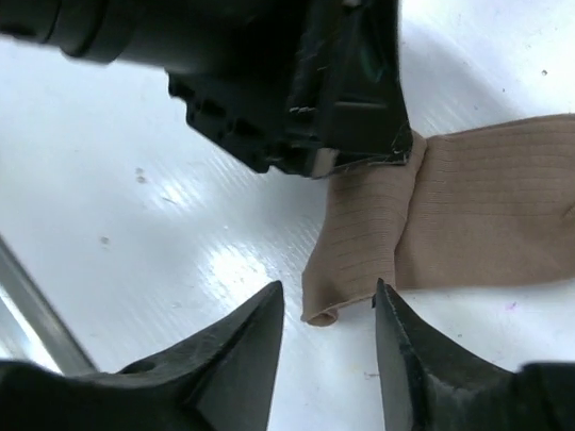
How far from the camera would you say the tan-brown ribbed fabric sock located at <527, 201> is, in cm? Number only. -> 20
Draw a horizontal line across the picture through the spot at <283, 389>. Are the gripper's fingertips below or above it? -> above
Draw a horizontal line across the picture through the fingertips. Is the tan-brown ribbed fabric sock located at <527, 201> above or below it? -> above
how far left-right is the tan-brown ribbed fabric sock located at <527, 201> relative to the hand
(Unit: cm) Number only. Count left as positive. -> -9
